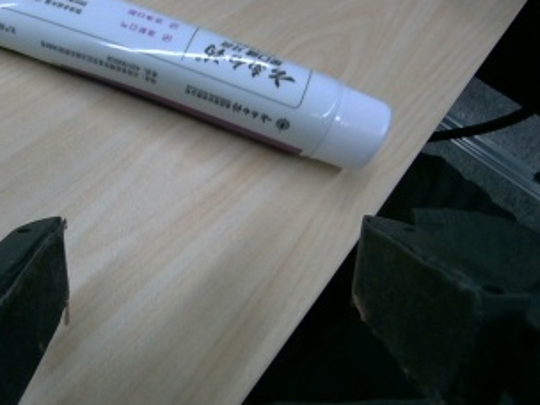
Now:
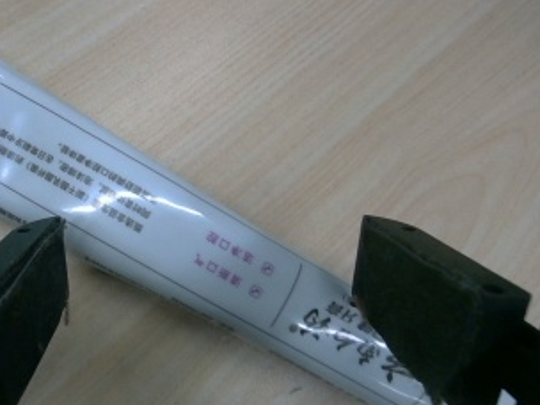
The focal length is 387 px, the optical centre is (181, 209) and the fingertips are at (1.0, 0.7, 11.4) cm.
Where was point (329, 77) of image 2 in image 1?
out of view
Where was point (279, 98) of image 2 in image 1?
out of view
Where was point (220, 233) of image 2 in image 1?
[137, 9]
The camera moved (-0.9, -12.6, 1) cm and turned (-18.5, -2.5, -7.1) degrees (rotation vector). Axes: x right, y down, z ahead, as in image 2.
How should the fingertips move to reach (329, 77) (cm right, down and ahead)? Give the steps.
Match in image 1: out of view, so can't triangulate
Depth by eye ~ 14.6 cm
Right of the camera = (x - centre x) * depth / focal length = (329 - 181) * 14.6 / 387 = 5.6 cm
Down from the camera = (y - centre y) * depth / focal length = (77 - 209) * 14.6 / 387 = -5.0 cm
From the fingertips = (right, down, depth) - fingertips = (5.6, -5.0, 14.6) - (1.0, 0.7, 11.4) = (4.6, -5.7, 3.2) cm
Is that point where the fingertips would close? no
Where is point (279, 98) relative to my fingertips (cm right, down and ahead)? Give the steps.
Match in image 1: out of view, so can't triangulate
Depth by eye ~ 14.1 cm
Right of the camera = (x - centre x) * depth / focal length = (279 - 181) * 14.1 / 387 = 3.6 cm
Down from the camera = (y - centre y) * depth / focal length = (98 - 209) * 14.1 / 387 = -4.0 cm
From the fingertips = (right, down, depth) - fingertips = (3.6, -4.0, 14.1) - (1.0, 0.7, 11.4) = (2.6, -4.7, 2.7) cm
Is that point where the fingertips would close? no
